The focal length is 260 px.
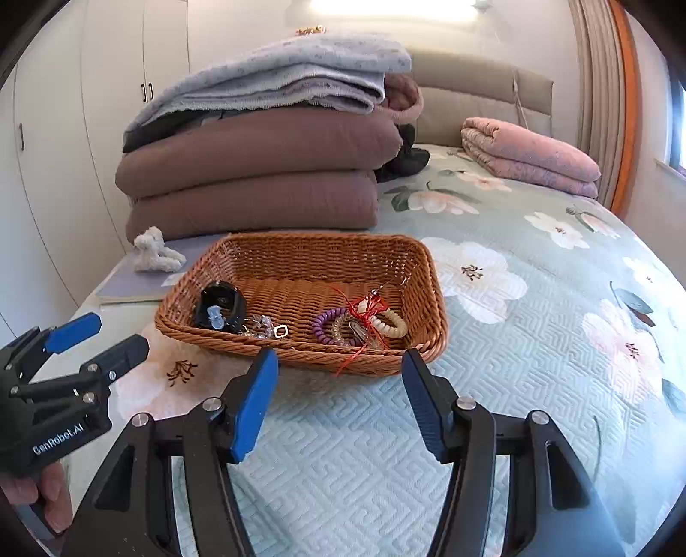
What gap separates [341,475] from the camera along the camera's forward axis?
0.550 feet

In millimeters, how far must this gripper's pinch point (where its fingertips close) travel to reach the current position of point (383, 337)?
119

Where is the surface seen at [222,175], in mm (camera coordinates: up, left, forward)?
(206, 224, 430)

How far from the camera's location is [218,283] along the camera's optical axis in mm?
268

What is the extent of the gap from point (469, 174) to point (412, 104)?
439 millimetres

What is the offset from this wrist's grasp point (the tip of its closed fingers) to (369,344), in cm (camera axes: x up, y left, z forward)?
(-1.9, -2.5, 10.9)

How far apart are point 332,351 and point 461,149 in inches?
56.42

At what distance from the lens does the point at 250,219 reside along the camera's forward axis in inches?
18.29

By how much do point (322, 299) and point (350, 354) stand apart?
0.418ft

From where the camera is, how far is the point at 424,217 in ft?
1.702

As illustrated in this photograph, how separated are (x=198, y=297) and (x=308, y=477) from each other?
238mm

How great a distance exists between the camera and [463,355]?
0.250 meters

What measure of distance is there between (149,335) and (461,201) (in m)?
0.708

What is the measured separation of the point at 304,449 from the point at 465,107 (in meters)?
1.604

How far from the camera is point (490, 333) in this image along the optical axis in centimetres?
27.0

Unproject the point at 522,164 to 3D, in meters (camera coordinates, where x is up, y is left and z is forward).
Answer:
(0.471, -0.706, 0.775)

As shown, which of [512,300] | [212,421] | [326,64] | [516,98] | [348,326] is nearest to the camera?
[212,421]

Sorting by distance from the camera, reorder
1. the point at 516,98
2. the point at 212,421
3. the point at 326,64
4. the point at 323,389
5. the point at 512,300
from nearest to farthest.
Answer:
the point at 212,421, the point at 323,389, the point at 512,300, the point at 326,64, the point at 516,98

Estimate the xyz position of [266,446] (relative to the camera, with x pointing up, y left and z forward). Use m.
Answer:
(-0.138, 0.065, 0.188)

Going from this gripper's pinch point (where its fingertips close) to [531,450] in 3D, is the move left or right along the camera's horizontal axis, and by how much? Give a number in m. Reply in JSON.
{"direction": "right", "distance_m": 0.056}

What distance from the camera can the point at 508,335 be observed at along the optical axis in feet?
0.867

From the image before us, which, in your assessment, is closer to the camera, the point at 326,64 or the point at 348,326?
the point at 348,326

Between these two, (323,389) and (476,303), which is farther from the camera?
(476,303)

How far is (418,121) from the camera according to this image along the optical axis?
46.32 inches

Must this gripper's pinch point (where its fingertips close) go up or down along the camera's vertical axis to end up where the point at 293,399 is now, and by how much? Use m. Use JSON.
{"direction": "down", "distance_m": 0.070}

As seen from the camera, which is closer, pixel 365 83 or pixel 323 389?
pixel 323 389

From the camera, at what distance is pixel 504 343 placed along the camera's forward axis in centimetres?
25.5
